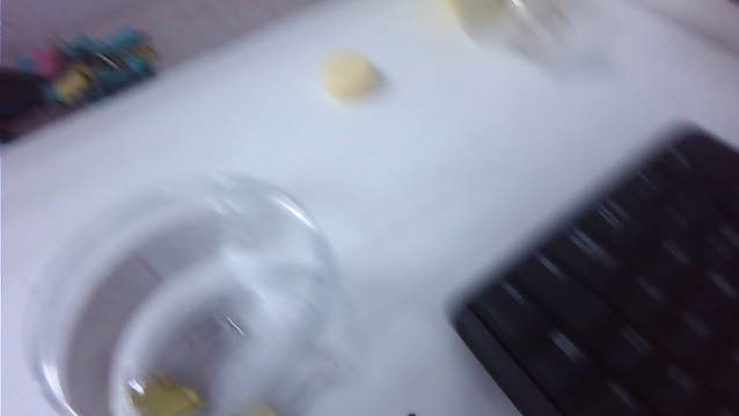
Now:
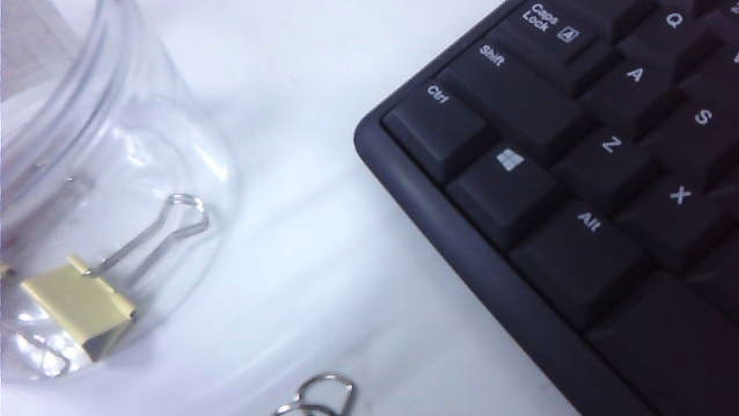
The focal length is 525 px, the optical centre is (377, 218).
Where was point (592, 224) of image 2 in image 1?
[621, 394]
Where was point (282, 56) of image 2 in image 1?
[383, 235]
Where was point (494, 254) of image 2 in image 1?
[554, 410]
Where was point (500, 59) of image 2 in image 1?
[551, 265]
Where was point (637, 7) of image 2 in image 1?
[644, 235]
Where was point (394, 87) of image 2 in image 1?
[468, 265]
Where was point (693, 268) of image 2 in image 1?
out of view
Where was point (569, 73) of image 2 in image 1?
[599, 280]
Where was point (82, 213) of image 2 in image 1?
[247, 355]
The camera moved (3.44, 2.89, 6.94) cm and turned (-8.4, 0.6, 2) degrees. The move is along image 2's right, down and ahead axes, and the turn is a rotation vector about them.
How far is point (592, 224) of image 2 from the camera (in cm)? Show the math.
In image 1: (621, 394)
Lens distortion: small
With the camera's turn undone = (621, 394) rotated by (8.4, -0.6, -2) degrees = (610, 303)
Shift in y = 303 - 224 = 79 px
Pixels from centre = 303 - 218 = 85 px
Depth = (focal length · move down - pixels from centre · move ahead) / shift = (525 · 2.89 - 85 · 6.94) / 79 = (1517.25 - 589.9) / 79 = 927.35 / 79 = 11.7 cm
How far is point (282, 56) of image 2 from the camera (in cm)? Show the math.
In image 1: (383, 235)
Lens distortion: small
With the camera's turn undone = (383, 235) rotated by (8.4, -0.6, -2) degrees = (377, 158)
Shift in y = 158 - 56 = 102 px
Pixels from centre = 158 - 218 = -60 px
Depth = (focal length · move down - pixels from centre · move ahead) / shift = (525 · 2.89 - (-60) · 6.94) / 102 = (1517.25 - (-416.4)) / 102 = 1933.65 / 102 = 19.0 cm
